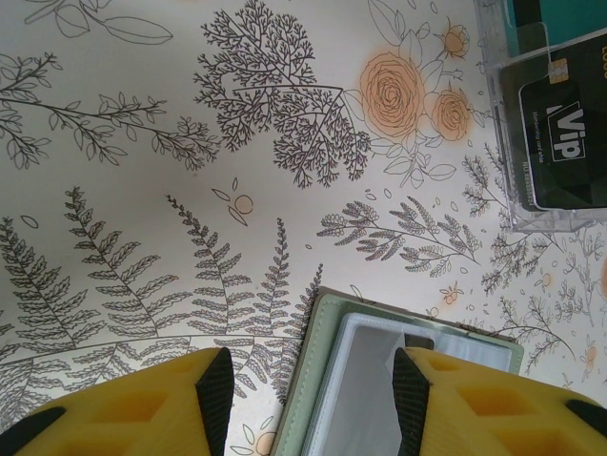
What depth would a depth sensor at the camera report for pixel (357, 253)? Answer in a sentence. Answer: The distance from the camera to pixel (357, 253) comes out to 17.1cm.
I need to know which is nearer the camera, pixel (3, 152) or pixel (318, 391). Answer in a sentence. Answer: Pixel (3, 152) and pixel (318, 391) differ in depth, and the closer of them is pixel (3, 152).
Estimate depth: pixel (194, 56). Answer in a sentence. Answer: Relative to the camera, pixel (194, 56) sits at a depth of 13.2cm.
